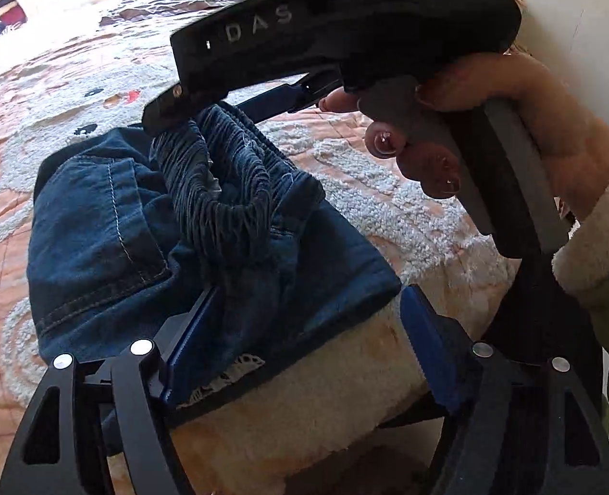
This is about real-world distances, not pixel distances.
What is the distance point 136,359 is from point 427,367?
9.3 cm

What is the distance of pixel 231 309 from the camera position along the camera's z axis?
0.398 feet

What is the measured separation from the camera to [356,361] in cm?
15.4

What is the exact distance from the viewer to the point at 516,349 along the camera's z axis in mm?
188

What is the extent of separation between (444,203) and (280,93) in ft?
0.518

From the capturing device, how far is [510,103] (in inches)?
3.53

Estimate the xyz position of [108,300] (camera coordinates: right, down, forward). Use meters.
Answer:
(-0.090, 0.027, 0.114)

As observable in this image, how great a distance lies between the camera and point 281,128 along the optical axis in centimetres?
26.8

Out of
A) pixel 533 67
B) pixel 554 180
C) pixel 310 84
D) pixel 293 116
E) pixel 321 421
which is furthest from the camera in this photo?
pixel 293 116

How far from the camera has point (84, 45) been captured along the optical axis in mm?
416

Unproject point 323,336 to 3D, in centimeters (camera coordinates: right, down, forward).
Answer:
(0.9, 4.4, 14.3)

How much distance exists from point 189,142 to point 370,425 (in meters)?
0.185

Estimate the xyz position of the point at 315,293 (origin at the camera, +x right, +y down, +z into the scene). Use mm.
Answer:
(5, 22, 141)

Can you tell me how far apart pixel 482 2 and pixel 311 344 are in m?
0.160

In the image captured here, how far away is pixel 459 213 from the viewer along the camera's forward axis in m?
0.222

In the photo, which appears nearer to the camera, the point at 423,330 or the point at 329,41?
the point at 329,41

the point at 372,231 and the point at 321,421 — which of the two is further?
the point at 372,231

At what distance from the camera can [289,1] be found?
66 millimetres

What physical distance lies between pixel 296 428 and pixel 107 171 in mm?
178

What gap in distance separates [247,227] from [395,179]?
0.545 ft

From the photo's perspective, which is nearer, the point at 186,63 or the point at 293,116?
the point at 186,63

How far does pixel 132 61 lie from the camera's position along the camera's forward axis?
0.351 meters

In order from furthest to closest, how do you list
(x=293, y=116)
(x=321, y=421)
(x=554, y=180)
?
(x=293, y=116)
(x=321, y=421)
(x=554, y=180)
